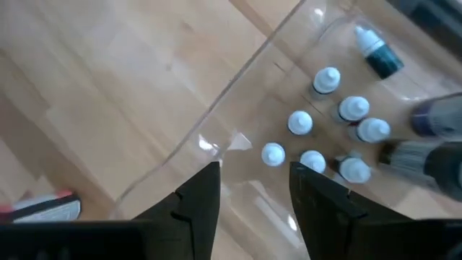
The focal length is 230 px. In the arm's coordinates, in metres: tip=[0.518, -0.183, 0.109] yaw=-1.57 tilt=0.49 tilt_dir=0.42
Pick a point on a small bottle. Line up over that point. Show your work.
Small bottle: pixel (384, 61)
Spot straight below the gripper: (265, 162)
Error right in the picture ≈ 0.094 m
Error up in the picture ≈ 0.081 m
Picture right, in the arm's axes = (cos(yaw), sin(yaw)) = (cos(-1.57), sin(-1.57)) = (0.001, -1.000)
Picture up, in the arm's axes = (-sin(yaw), cos(yaw)) = (1.000, 0.001)
Move = error right × picture right + error up × picture up = 0.094 × (0.001, -1.000) + 0.081 × (1.000, 0.001) = (0.081, -0.094) m
New position = tip + move = (0.518, -0.183) + (0.081, -0.094) = (0.599, -0.277) m
Length of the move = √(0.081² + (-0.094)²) = 0.124 m
Lined up to begin with (within 0.02 m)? 0.124 ≥ 0.02, so no
